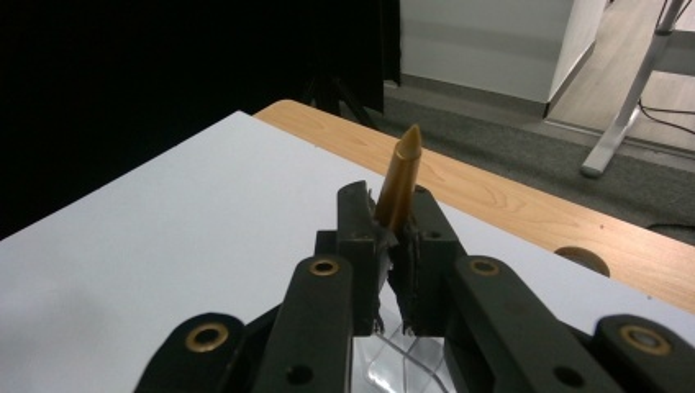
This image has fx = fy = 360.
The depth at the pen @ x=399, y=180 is 0.082 meters.
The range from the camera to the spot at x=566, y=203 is 0.398 meters.
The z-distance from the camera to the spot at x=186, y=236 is 0.412 meters.
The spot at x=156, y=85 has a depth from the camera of 1.011 meters.
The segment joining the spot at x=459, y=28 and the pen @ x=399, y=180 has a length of 1.702 meters.
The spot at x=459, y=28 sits 1.544 meters from the camera.
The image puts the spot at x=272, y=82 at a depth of 1.388 meters.
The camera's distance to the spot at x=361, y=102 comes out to 1.552 meters.
